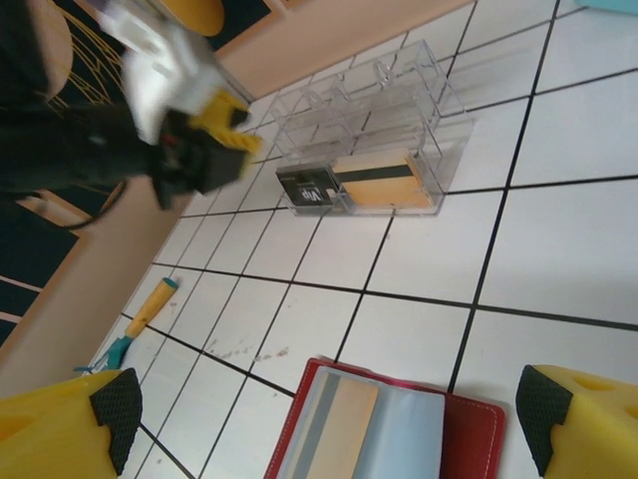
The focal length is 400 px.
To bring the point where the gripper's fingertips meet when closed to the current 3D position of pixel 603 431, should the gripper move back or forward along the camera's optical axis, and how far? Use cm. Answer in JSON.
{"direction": "back", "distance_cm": 2.7}

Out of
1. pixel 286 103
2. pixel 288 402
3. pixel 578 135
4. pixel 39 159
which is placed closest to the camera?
pixel 39 159

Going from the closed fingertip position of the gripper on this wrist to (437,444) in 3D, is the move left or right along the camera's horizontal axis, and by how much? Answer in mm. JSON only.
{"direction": "right", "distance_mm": 66}

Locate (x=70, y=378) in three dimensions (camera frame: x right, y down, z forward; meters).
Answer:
(-0.431, 0.234, 0.676)

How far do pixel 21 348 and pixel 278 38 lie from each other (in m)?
0.689

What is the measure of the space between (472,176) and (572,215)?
0.092 m

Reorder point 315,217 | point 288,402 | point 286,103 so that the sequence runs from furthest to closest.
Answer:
point 286,103
point 315,217
point 288,402

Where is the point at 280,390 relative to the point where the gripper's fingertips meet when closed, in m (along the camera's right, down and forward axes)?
(-0.035, 0.093, 0.247)

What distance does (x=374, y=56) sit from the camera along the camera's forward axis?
0.579 meters

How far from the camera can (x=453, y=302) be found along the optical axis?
0.278 metres

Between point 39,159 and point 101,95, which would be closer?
point 39,159

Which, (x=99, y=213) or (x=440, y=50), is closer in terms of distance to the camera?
(x=440, y=50)

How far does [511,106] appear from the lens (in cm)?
34.4

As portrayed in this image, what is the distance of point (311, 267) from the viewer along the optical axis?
40.5 centimetres

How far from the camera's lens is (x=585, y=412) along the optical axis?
70 mm

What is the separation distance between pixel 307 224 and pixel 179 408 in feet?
0.798

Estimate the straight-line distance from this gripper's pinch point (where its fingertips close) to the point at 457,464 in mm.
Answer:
172

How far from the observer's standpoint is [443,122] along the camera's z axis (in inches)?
15.50

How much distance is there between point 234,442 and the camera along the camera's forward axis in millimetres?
341

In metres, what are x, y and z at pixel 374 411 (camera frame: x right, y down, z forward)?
(0.037, 0.112, 0.261)

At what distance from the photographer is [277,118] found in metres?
0.684

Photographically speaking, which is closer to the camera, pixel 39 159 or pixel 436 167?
pixel 39 159

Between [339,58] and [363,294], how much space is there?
483 mm

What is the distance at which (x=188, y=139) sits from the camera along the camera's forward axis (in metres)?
0.293

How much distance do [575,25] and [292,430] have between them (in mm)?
423

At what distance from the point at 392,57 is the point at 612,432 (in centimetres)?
55.8

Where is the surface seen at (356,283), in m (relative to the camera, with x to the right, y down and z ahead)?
(0.034, 0.036, 0.351)
